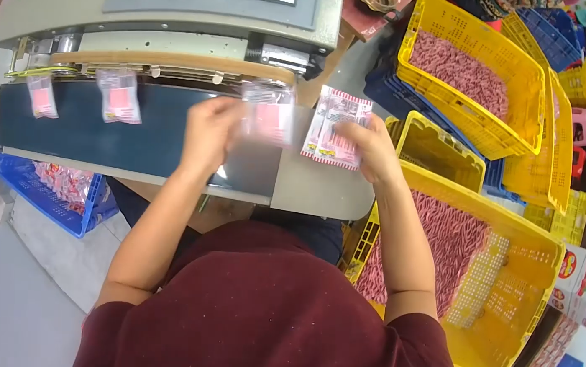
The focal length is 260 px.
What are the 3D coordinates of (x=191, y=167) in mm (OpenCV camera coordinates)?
(-115, -19, 278)

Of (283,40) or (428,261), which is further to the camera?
(428,261)

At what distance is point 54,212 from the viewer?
2.083 feet

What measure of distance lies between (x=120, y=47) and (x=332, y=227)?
50.1cm

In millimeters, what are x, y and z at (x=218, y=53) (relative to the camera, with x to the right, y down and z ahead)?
(-78, -145, 249)

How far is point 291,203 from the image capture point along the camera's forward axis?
38.8 centimetres

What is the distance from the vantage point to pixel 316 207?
15.57 inches

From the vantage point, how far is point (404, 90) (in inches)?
32.83

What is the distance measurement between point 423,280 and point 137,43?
494 millimetres

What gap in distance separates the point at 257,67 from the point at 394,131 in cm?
53.9

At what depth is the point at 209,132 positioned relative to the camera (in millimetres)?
286

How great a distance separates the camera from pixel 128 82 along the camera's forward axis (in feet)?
0.927

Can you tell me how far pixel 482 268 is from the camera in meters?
0.683

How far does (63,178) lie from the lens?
711mm

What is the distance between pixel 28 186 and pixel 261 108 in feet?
3.492

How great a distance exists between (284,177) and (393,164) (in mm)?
159

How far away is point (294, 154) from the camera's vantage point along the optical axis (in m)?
0.370

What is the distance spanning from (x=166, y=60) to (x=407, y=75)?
0.741m

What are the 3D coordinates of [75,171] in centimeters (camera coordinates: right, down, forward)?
(-86.5, -5.3, 75.4)
